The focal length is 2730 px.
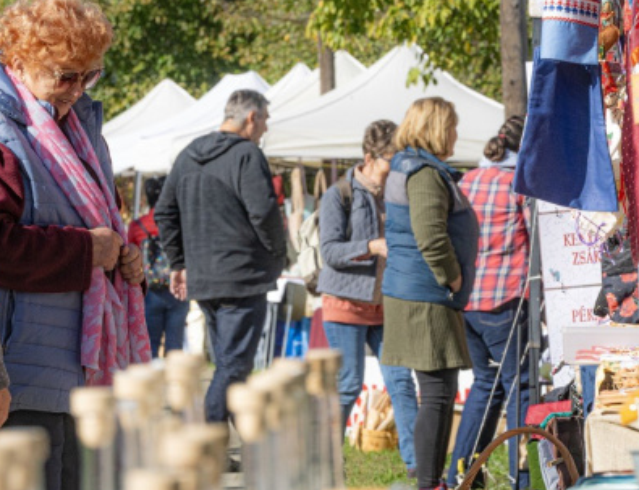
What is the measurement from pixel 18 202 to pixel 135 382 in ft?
11.8

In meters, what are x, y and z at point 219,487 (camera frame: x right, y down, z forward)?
(-0.11, 0.27, 3.00)

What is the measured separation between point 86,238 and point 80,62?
457 mm

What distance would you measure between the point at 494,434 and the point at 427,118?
7.01 ft

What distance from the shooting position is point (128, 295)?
717 cm

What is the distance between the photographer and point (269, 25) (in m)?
44.1

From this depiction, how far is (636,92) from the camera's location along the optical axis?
7.55 metres

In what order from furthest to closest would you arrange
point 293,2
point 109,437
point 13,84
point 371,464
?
point 293,2 > point 371,464 > point 13,84 > point 109,437

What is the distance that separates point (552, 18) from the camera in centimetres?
799

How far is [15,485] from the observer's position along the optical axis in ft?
8.59

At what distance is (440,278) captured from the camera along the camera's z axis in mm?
11453

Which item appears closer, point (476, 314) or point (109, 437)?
point (109, 437)

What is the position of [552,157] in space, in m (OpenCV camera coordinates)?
(0.69, -0.26, 8.14)

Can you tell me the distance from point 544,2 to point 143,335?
167cm

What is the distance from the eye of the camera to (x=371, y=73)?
82.6 feet

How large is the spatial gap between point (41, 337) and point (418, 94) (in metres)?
18.3

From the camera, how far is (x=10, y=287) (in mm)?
6558

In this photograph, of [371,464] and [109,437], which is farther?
[371,464]

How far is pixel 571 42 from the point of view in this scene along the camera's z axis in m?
7.94

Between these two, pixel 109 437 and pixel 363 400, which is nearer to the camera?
pixel 109 437

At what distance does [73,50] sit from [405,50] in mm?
19082

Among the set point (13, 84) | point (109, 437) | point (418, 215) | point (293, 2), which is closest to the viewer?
point (109, 437)

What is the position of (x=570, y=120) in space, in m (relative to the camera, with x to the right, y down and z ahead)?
(0.75, -0.37, 8.16)
